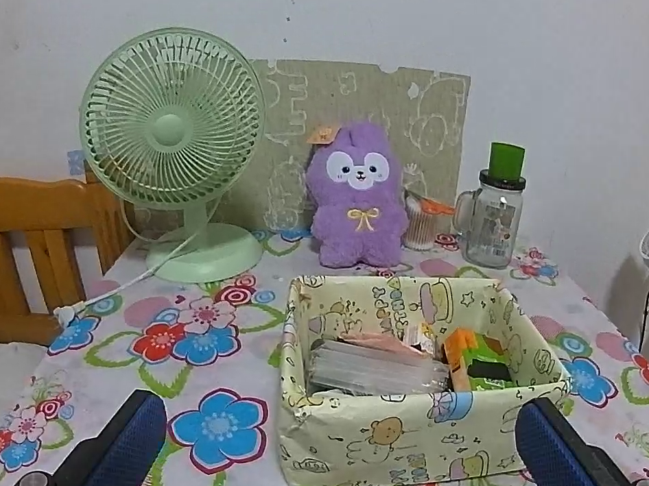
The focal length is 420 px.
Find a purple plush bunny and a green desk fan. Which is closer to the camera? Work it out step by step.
Purple plush bunny: pixel (356, 204), depth ≈ 57.4 cm
Green desk fan: pixel (176, 151), depth ≈ 41.8 cm
Compare the depths: 41.8 < 57.4
Closer to the camera: green desk fan
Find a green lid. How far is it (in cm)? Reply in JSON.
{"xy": [506, 161], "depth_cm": 55.3}
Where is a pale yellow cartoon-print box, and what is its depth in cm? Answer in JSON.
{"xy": [420, 415], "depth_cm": 23.5}
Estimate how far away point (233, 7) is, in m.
0.533
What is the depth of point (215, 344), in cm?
42.7
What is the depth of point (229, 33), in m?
0.552
